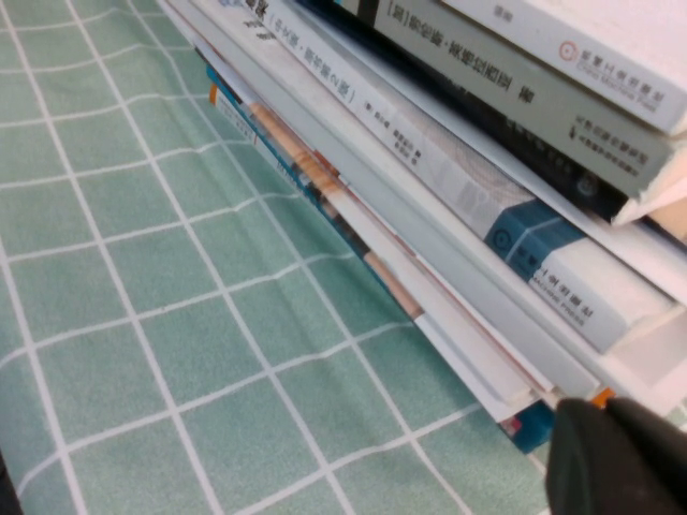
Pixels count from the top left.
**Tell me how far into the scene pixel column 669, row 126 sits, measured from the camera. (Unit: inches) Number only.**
6.1

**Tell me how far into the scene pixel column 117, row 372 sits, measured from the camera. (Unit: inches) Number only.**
9.3

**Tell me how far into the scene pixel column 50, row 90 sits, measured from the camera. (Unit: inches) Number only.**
13.5

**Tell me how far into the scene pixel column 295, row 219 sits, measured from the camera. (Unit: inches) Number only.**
11.9

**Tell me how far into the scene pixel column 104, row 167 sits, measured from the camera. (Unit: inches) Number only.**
12.2

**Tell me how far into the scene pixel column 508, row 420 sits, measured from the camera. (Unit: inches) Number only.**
8.3

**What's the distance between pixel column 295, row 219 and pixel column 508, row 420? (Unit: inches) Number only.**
5.5

